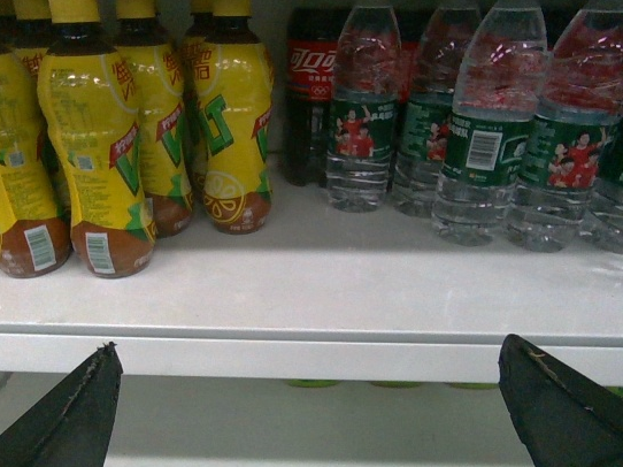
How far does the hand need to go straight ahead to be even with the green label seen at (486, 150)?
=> Approx. 294 millimetres
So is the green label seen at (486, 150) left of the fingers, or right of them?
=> Right
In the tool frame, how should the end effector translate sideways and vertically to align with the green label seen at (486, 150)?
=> Right 174 millimetres, then down 43 millimetres
